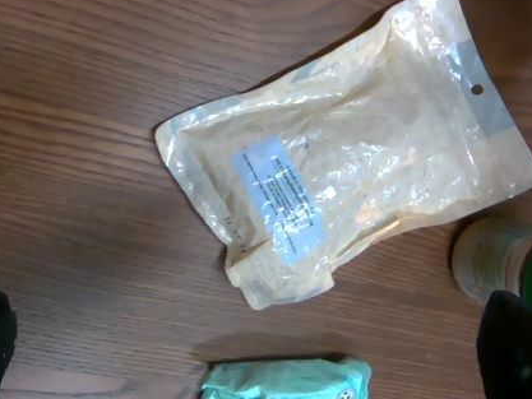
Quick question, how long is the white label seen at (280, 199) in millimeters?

75 mm

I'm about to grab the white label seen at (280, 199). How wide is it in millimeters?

32 mm

